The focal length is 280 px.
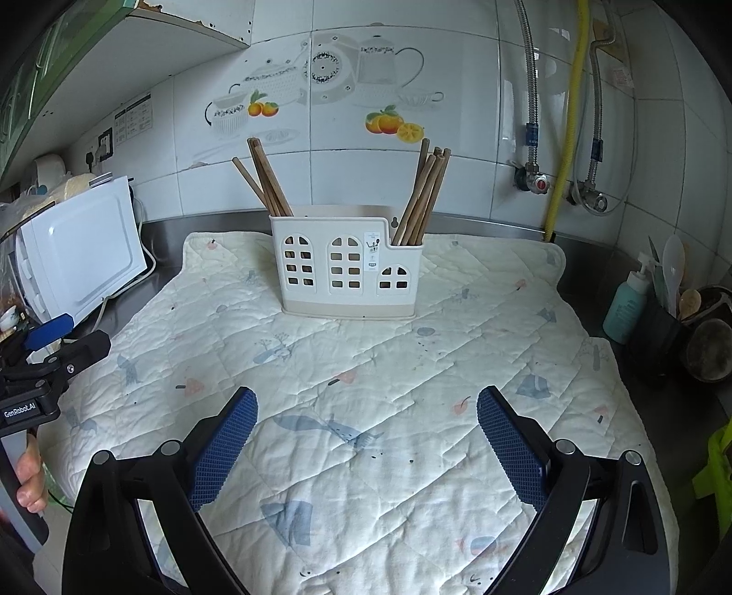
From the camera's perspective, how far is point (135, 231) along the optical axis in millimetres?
474

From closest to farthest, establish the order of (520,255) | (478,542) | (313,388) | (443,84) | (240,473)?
(478,542) < (240,473) < (313,388) < (443,84) < (520,255)

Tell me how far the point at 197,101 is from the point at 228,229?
1.005 ft

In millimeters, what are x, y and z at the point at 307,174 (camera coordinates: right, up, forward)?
(-105, 252, 467)

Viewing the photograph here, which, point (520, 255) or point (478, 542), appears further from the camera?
point (520, 255)

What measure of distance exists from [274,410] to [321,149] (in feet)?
1.403

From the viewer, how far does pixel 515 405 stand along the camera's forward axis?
25.5 cm

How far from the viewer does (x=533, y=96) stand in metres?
0.292

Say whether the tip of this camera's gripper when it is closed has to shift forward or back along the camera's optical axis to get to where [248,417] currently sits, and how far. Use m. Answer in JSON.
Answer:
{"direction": "back", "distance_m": 0.034}

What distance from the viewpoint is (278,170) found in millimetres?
467

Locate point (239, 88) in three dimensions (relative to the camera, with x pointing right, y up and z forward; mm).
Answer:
(-241, 428, 372)

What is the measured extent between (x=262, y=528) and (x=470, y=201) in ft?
1.769

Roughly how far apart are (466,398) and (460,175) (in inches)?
14.62

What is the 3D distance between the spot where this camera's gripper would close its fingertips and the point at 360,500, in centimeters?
12.1

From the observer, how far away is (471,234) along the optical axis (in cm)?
46.0

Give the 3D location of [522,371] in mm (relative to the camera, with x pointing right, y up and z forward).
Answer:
(189, -72, 295)

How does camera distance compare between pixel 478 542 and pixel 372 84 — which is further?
pixel 372 84

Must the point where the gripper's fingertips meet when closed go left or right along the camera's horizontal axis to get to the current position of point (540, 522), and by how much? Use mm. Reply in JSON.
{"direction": "right", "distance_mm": 35}

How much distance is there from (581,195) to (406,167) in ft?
1.097

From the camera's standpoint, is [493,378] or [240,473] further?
[493,378]

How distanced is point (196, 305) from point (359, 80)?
0.472 meters

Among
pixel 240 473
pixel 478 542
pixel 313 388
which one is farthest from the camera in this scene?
pixel 313 388

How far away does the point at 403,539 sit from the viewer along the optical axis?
0.504 feet

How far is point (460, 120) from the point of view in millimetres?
377

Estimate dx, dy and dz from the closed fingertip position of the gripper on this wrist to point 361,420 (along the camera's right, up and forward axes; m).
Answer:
(-0.004, -0.065, 0.121)

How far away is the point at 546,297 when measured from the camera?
44.5 centimetres

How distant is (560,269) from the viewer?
45.0 cm
